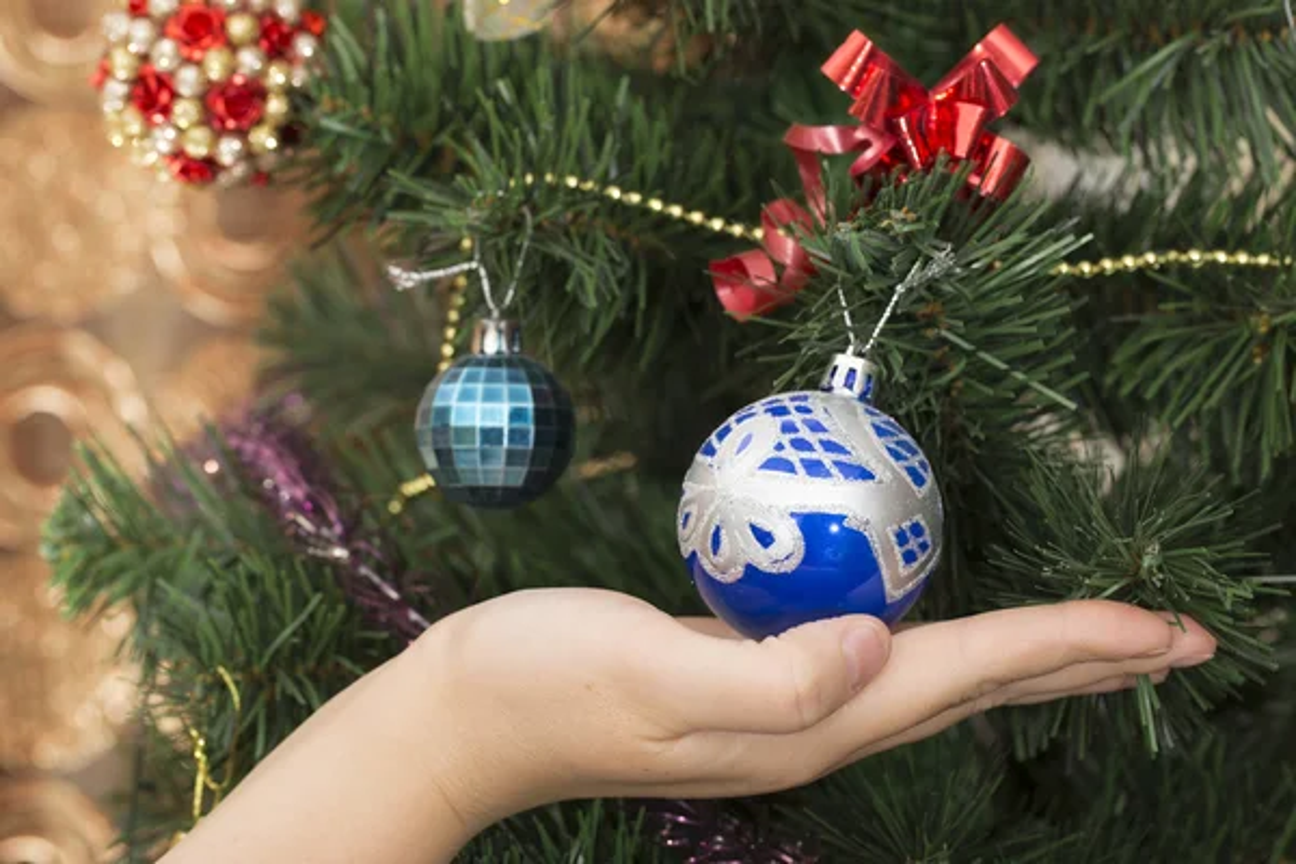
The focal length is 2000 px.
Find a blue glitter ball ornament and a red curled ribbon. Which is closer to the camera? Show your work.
Blue glitter ball ornament: at (811, 510), depth ≈ 43.8 cm
Red curled ribbon: at (884, 150), depth ≈ 48.9 cm
Comparison: 43.8 < 48.9
Closer to the camera: blue glitter ball ornament
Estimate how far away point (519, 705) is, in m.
0.449
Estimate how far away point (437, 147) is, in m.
0.577
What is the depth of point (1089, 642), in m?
0.433
